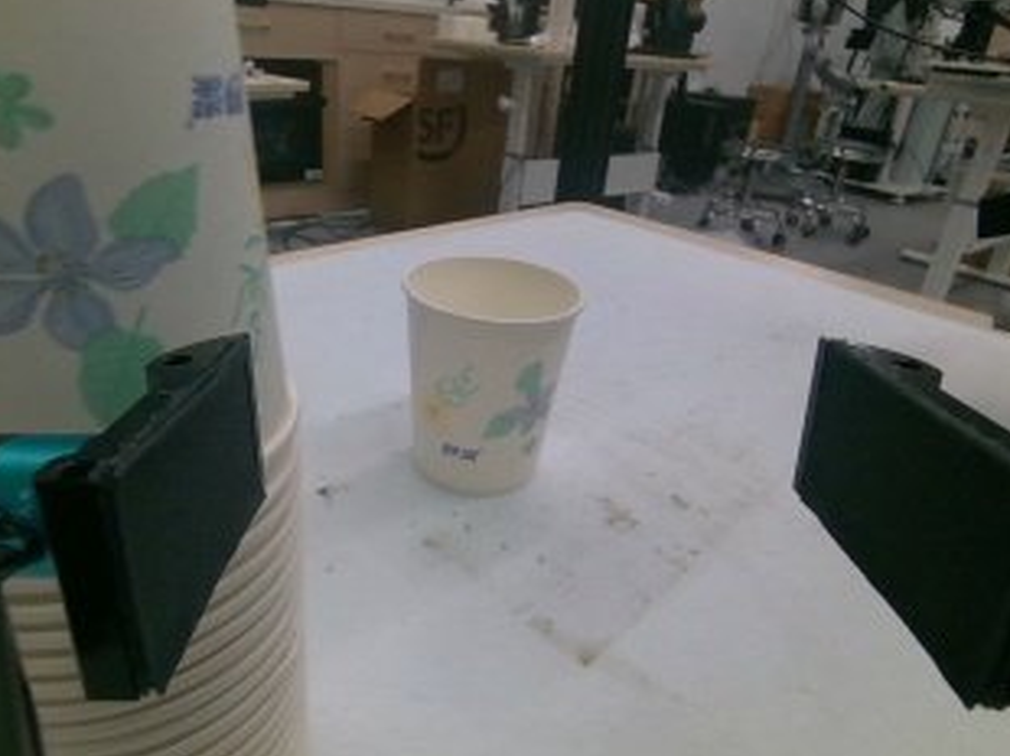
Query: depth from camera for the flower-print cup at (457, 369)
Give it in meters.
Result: 0.255 m.
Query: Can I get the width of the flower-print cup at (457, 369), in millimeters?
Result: 56 mm.
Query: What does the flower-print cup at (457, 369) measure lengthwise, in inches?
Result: 3.9 in.
